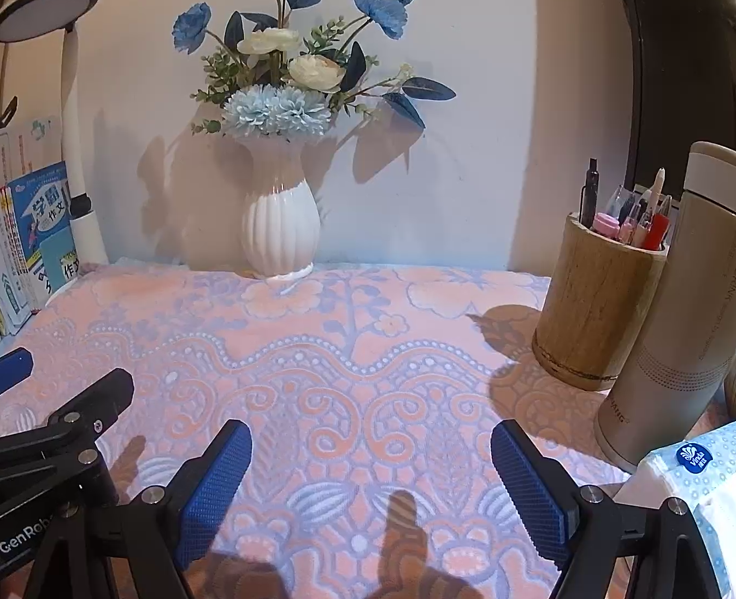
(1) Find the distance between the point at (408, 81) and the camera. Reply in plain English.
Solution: The point at (408, 81) is at a depth of 0.317 meters.
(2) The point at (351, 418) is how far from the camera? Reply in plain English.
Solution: From where the picture was taken, the point at (351, 418) is about 0.199 meters away.
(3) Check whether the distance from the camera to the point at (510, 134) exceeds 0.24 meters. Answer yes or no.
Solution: yes
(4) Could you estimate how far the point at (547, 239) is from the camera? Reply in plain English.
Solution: The camera sees the point at (547, 239) at a depth of 0.413 meters.
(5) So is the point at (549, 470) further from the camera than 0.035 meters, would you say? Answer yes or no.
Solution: yes
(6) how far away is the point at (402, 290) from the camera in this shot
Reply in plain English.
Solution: The point at (402, 290) lies at roughly 0.343 meters from the camera.
